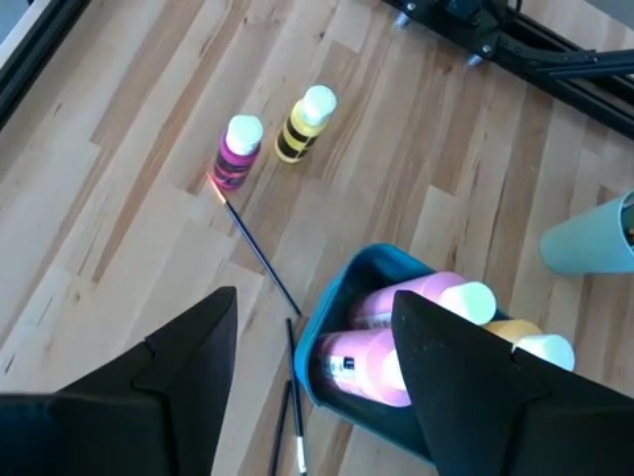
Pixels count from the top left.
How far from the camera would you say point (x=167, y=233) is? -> Close to 0.388 m.
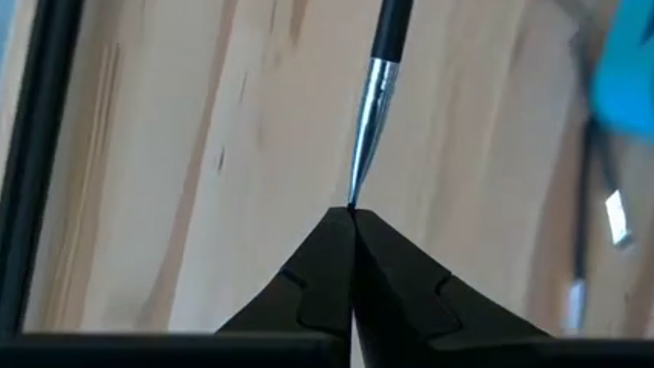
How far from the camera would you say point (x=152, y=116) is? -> Close to 0.312 m.
